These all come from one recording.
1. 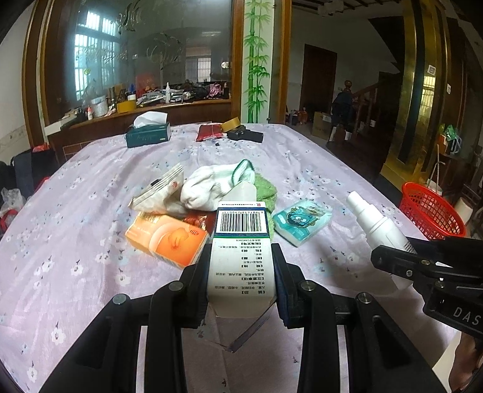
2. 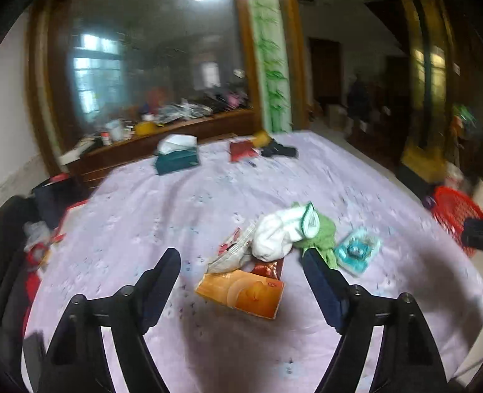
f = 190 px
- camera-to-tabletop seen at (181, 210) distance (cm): 39.6
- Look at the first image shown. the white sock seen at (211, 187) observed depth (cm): 22.0
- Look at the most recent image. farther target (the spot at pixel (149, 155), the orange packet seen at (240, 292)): spot at pixel (149, 155)
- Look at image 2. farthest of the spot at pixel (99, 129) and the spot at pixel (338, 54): spot at pixel (338, 54)
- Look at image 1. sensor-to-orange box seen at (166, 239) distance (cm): 19.8
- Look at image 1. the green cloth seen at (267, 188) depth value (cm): 25.5
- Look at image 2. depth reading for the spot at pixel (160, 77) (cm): 82.8
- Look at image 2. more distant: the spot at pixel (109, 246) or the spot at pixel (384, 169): spot at pixel (384, 169)
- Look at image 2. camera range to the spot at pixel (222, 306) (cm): 21.5
